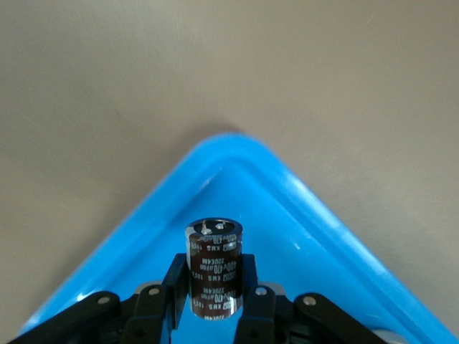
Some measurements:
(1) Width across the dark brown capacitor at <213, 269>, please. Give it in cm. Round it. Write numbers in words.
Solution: Three centimetres.
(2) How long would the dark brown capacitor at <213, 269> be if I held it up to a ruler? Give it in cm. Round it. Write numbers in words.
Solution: Five centimetres.
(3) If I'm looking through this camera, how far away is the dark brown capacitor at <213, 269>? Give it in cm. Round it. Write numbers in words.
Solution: Fourteen centimetres.
